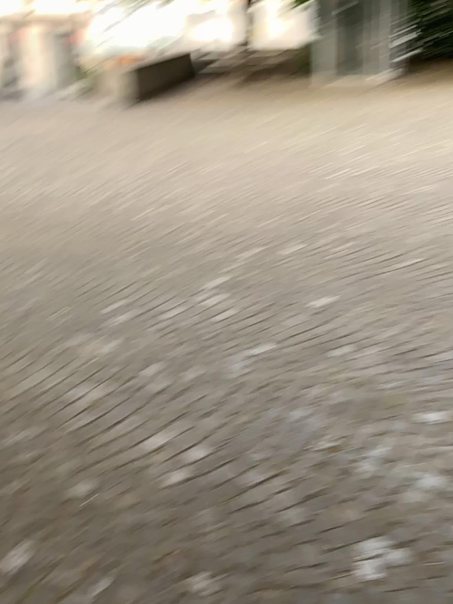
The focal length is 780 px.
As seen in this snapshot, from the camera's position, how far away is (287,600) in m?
2.33

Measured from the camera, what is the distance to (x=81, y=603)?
95.6 inches

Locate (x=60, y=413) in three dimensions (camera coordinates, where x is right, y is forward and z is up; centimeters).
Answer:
(-76, 359, -50)

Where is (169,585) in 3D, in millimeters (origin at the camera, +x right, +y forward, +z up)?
(-172, 2452, -867)

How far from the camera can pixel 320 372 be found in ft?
12.2

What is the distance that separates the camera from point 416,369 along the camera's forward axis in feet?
11.9

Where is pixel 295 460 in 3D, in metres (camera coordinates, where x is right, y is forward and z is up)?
(0.26, 3.01, -0.60)

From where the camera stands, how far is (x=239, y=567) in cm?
249

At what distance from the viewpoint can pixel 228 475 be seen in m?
2.97

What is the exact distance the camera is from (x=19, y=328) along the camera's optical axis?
4.66 meters

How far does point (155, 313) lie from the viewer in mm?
4716

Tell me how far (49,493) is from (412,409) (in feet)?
4.88

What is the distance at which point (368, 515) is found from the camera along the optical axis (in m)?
2.64
